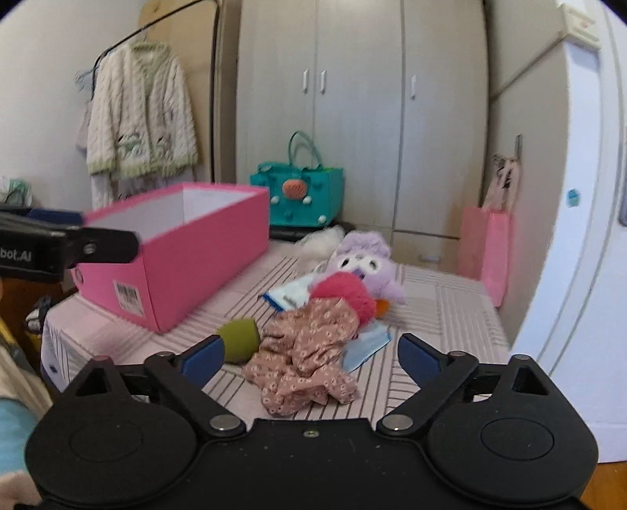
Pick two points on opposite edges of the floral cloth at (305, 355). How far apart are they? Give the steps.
True size ≈ 8.5 cm
Endpoints: (244, 369), (342, 348)
Size in pixels = √((342 − 244)² + (369 − 348)²) = 100 px
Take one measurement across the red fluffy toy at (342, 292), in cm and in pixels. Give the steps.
True size ≈ 6.3 cm
Endpoints: (322, 280), (377, 313)
Size in pixels = √((377 − 322)² + (313 − 280)²) = 64 px
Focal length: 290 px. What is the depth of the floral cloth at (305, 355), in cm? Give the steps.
Distance from the camera = focal length × true size / size in pixels = 290 × 8.5 / 100 = 24.6 cm
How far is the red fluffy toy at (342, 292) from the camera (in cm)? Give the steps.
Distance from the camera = focal length × true size / size in pixels = 290 × 6.3 / 64 = 28.5 cm
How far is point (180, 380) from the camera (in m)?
0.07
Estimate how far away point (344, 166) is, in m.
1.12
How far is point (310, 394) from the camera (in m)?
0.21
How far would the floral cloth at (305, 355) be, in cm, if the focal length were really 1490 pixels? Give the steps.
Distance from the camera = focal length × true size / size in pixels = 1490 × 8.5 / 100 = 126.7 cm
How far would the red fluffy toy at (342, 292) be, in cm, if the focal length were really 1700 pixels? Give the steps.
Distance from the camera = focal length × true size / size in pixels = 1700 × 6.3 / 64 = 167.3 cm
